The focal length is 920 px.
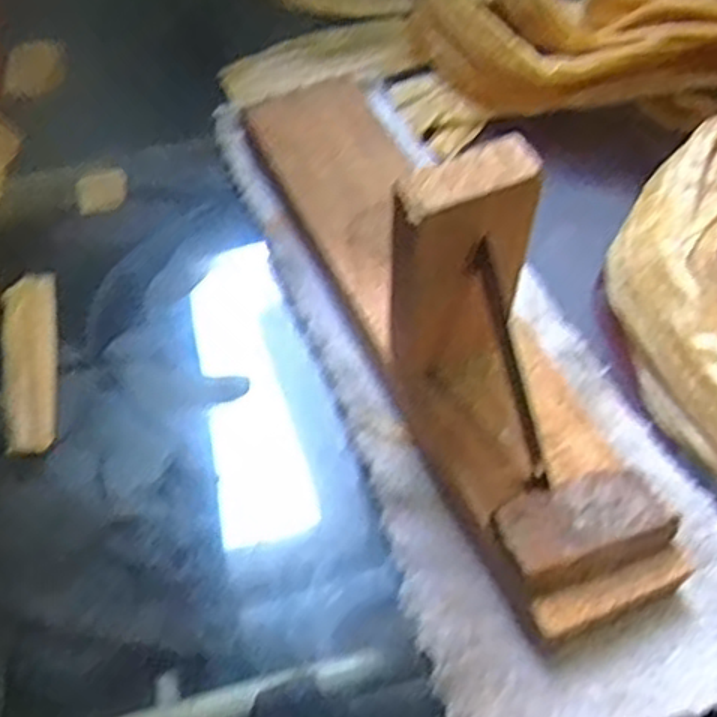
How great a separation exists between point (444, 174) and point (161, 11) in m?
0.375

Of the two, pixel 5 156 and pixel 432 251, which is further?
pixel 5 156

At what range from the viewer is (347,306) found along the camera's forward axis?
0.392m

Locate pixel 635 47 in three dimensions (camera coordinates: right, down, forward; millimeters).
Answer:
(129, -146, 443)

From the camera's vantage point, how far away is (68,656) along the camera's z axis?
0.722m

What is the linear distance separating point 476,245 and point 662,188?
0.515ft

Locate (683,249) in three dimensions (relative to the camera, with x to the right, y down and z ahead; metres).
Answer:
(0.134, -0.045, 0.397)

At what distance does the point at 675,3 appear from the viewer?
43.5cm

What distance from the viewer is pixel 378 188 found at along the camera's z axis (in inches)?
16.47

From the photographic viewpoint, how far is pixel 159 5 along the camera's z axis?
1.923 feet

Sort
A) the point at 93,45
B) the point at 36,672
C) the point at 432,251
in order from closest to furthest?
the point at 432,251 < the point at 93,45 < the point at 36,672

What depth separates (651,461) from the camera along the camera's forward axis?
0.371 m

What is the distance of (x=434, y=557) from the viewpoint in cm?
34.6

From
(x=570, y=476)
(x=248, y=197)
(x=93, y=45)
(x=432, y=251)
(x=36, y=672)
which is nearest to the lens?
(x=432, y=251)

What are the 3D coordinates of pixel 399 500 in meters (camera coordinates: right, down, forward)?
(0.015, 0.054, 0.357)

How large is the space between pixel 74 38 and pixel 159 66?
5.9 cm

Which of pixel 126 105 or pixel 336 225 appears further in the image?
pixel 126 105

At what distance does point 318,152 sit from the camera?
0.430m

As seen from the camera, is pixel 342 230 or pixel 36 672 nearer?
pixel 342 230

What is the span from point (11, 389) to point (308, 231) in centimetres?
14.6

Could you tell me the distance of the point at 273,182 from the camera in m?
0.436

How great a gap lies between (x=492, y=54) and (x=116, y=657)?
535 millimetres

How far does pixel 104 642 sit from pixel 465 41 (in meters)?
0.530
